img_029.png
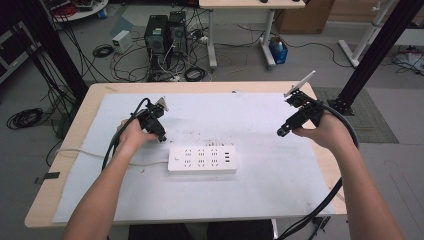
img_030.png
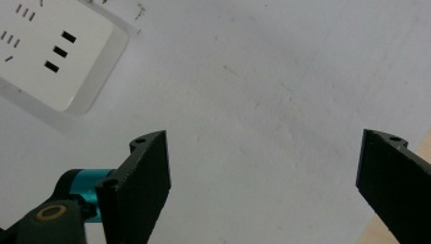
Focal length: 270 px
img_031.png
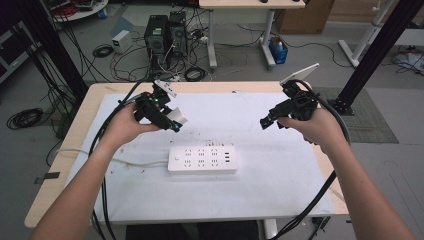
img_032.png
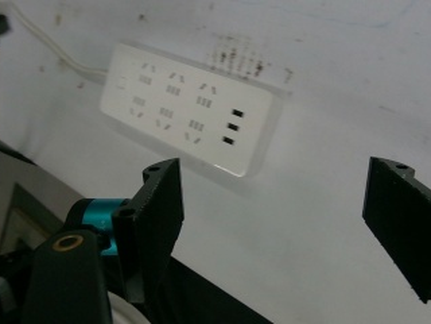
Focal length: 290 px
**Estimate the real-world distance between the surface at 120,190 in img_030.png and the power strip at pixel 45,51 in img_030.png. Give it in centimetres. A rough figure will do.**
21 cm

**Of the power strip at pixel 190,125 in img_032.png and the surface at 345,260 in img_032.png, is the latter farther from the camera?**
Nope

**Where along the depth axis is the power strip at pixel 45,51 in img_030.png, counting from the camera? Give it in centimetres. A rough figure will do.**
23 cm

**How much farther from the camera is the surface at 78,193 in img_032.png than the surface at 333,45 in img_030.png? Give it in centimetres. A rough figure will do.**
21 cm

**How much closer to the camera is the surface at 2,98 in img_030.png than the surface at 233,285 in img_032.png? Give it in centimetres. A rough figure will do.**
5 cm

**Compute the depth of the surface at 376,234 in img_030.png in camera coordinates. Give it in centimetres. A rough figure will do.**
24 cm

